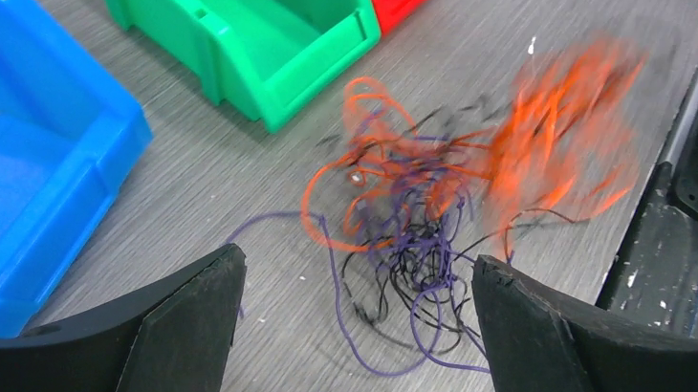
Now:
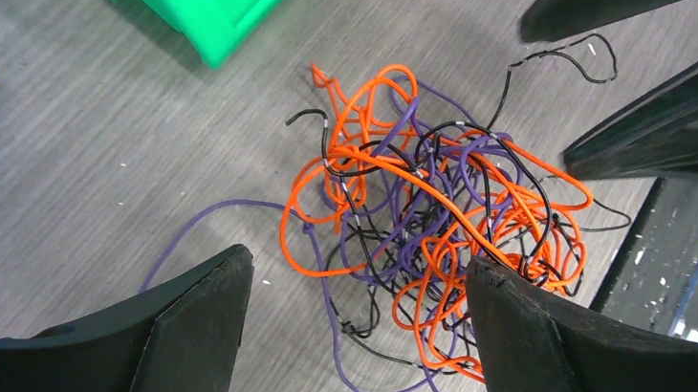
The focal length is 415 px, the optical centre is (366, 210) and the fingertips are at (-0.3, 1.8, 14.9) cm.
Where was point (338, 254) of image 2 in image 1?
[357, 260]
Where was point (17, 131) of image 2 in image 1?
[155, 176]
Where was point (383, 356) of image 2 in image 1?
[396, 341]
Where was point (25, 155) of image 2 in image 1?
[157, 190]
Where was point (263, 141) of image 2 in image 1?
[303, 183]
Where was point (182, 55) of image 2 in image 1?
[254, 134]
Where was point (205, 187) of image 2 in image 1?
[263, 211]
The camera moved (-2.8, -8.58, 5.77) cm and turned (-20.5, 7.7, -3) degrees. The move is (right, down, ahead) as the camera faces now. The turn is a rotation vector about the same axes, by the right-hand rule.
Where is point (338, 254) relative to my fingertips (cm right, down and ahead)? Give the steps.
Match in image 1: (357, 260)
Lens distortion: small
With the camera's turn undone = (357, 260) rotated by (20.5, -7.7, 3) degrees = (301, 107)
Shift in y = 107 - 254 = -147 px
Pixels from centre = 107 - 210 = -103 px
Depth = (focal length * move down - pixels from centre * move ahead) / shift = (415 * (-8.58) - (-103) * 5.77) / (-147) = (-3560.7 - (-594.31)) / (-147) = -2966.39 / (-147) = 20.2 cm
Right of the camera = (x - centre x) * depth / focal length = (338 - 366) * 20.2 / 415 = -1.4 cm
Down from the camera = (y - centre y) * depth / focal length = (254 - 210) * 20.2 / 415 = 2.1 cm
Offset = (right, down, depth) - fingertips = (-1.4, 2.1, 20.2) - (-0.3, 1.8, 14.9) = (-1.1, 0.3, 5.3) cm
Between the fingers? no
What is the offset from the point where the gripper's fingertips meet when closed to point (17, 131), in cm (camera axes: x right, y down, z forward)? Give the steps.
Match in image 1: (155, 176)
Lens distortion: small
With the camera's turn undone = (155, 176) rotated by (20.5, -7.7, 3) degrees = (56, -12)
Shift in y = -12 - 131 = -143 px
Pixels from centre = -12 - 210 = -222 px
Depth = (focal length * move down - pixels from centre * move ahead) / shift = (415 * (-8.58) - (-222) * 5.77) / (-143) = (-3560.7 - (-1280.94)) / (-143) = -2279.76 / (-143) = 15.9 cm
Right of the camera: about -13.6 cm
Down from the camera: about -3.1 cm
Offset = (right, down, depth) - fingertips = (-13.6, -3.1, 15.9) - (-0.3, 1.8, 14.9) = (-13.3, -4.9, 1.0) cm
Between the fingers? no
